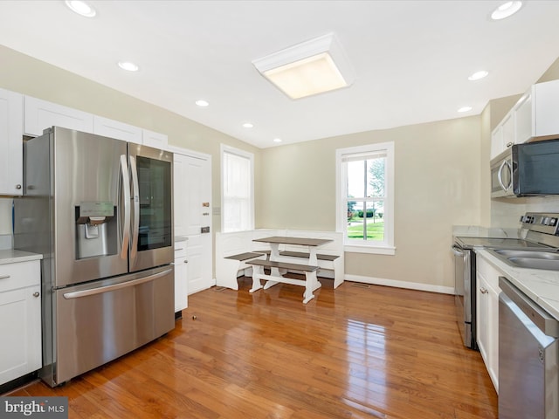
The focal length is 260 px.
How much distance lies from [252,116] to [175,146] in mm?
1132

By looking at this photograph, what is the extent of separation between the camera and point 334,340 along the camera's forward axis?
97.7 inches

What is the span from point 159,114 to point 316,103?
2.01 meters

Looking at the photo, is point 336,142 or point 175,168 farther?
point 336,142

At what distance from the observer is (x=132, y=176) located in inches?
85.7

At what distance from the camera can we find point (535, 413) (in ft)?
3.47

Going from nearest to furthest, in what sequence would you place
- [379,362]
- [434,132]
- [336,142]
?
[379,362] < [434,132] < [336,142]

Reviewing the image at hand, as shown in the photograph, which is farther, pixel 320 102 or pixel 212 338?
pixel 320 102

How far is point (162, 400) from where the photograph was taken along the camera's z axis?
5.63 ft

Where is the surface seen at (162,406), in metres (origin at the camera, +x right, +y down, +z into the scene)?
(-0.75, 1.26, 1.66)

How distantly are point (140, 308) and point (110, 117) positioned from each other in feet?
6.72

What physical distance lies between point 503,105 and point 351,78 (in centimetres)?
201

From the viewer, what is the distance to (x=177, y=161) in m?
3.56

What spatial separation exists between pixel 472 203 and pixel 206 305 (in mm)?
3897

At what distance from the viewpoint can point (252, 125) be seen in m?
3.99

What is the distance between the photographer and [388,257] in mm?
4195

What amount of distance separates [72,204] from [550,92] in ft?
11.4

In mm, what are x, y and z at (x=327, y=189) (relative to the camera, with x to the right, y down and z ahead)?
(869, -359, 4742)

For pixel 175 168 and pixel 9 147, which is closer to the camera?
pixel 9 147

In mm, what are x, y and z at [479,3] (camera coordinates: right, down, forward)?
(1271, -1310, 1655)

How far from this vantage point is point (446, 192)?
12.4 ft

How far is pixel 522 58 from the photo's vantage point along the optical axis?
7.42 ft

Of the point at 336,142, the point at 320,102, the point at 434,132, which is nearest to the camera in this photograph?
the point at 320,102
